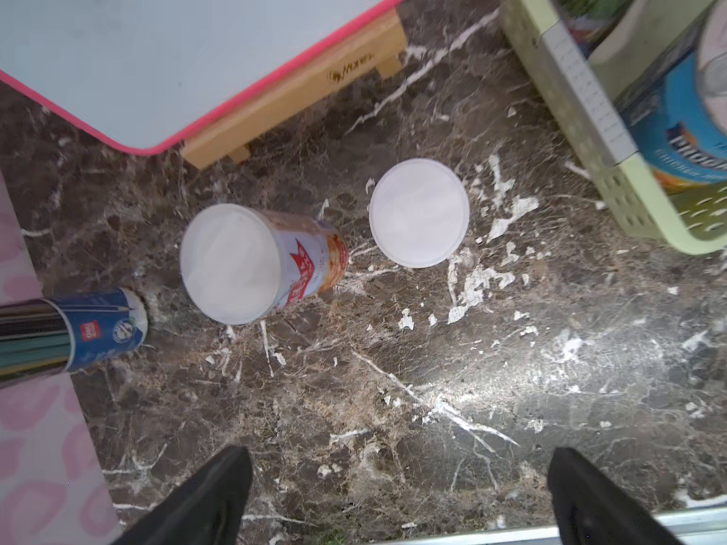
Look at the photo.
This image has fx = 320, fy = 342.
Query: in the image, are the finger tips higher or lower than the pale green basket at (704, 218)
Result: In the image, the finger tips appear lower than the pale green basket at (704, 218).
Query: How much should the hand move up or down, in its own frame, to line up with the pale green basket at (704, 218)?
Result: Move 3.3cm up.
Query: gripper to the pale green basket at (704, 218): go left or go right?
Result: The pale green basket at (704, 218)? right.
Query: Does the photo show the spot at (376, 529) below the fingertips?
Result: Yes.
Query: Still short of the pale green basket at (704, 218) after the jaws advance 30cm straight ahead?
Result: No
